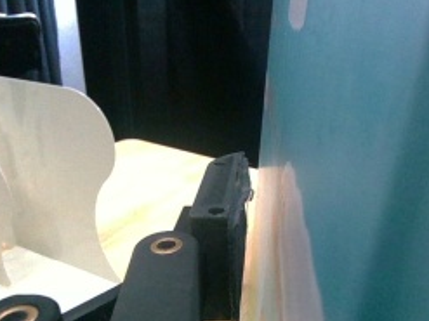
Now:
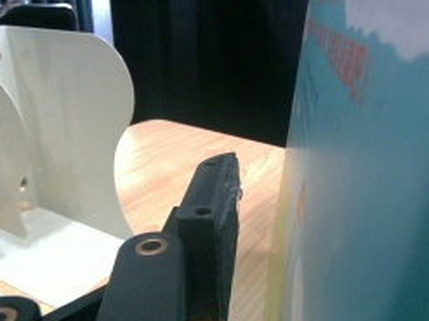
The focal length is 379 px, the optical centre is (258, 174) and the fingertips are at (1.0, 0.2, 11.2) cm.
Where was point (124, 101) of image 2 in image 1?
[103, 146]
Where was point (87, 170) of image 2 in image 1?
[66, 207]
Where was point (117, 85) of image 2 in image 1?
[95, 132]
